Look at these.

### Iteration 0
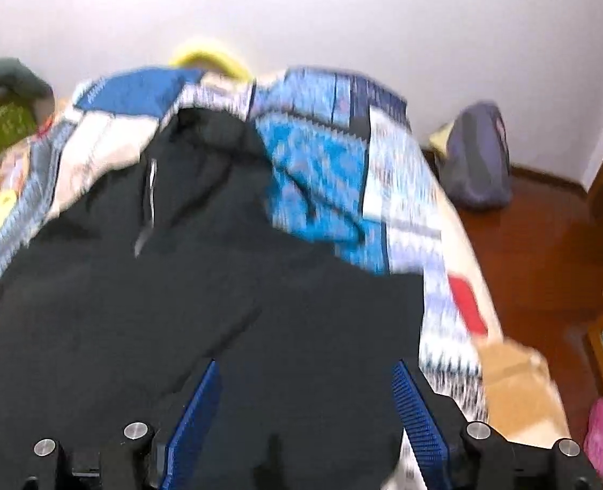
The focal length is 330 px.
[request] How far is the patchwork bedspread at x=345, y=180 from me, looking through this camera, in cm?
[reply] 47.7

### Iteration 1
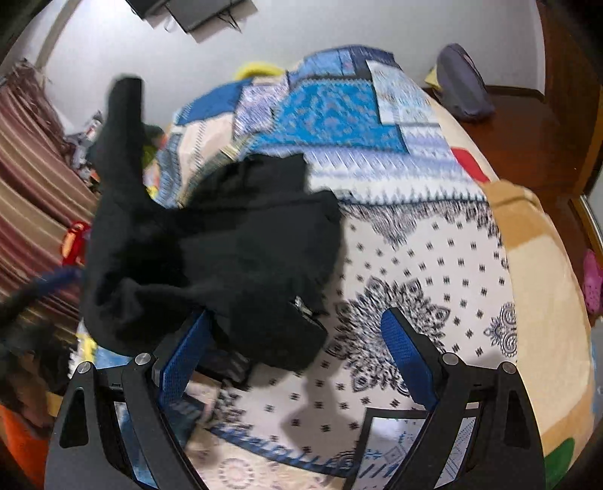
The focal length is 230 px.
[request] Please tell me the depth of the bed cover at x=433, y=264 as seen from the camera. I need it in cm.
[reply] 19.5
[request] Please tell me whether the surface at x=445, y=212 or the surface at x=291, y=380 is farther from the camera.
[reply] surface at x=445, y=212
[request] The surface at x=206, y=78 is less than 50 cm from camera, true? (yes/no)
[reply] no
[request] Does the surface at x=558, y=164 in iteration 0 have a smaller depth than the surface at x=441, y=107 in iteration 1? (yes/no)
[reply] no

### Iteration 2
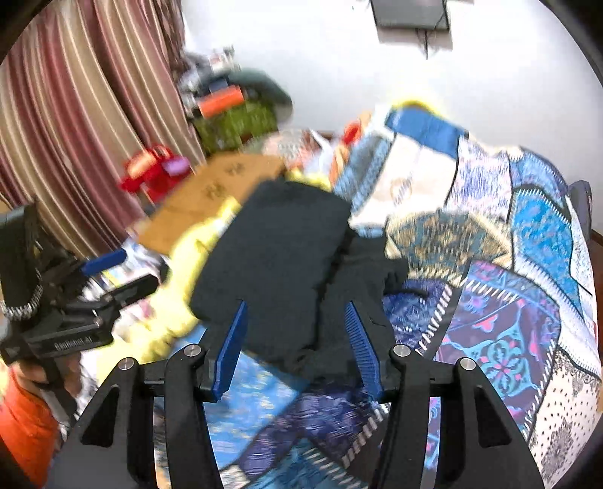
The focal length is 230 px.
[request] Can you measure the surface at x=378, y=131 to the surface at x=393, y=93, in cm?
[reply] 86.8
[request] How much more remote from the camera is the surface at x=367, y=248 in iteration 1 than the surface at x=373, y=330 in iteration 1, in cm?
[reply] 4.1

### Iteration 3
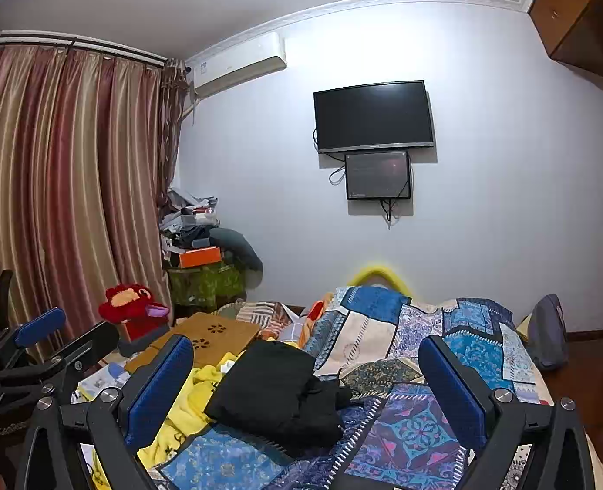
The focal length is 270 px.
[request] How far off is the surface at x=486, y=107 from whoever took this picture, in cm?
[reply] 116.6
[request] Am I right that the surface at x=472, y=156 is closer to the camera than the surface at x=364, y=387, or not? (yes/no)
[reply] no
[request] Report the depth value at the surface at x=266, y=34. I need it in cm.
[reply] 149.6
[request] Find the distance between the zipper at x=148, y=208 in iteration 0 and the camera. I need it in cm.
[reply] 32.2
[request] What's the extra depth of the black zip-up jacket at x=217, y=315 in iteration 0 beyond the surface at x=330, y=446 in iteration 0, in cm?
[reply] 6.6
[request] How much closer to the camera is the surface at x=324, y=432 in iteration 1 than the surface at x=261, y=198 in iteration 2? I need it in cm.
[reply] 18.0
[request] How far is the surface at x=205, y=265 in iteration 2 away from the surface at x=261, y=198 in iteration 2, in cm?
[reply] 12.4
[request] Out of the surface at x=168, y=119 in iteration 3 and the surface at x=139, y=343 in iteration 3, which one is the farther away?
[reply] surface at x=168, y=119 in iteration 3
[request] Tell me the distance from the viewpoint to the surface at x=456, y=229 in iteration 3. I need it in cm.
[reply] 138.4
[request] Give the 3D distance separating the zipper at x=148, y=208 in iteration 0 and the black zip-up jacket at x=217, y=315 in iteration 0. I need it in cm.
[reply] 15.0
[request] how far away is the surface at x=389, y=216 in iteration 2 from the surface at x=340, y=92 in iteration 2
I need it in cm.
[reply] 115.5
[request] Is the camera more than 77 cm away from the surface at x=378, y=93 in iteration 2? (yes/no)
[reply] yes
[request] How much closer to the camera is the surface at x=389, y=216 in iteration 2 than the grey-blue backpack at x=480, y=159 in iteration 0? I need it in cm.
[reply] 76.6
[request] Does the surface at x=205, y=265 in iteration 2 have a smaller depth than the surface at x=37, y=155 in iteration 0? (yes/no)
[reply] yes
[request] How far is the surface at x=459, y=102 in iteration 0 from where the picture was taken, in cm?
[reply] 126.1
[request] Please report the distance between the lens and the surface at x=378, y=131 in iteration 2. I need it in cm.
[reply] 45.4
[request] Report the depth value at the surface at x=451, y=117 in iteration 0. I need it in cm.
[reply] 132.6
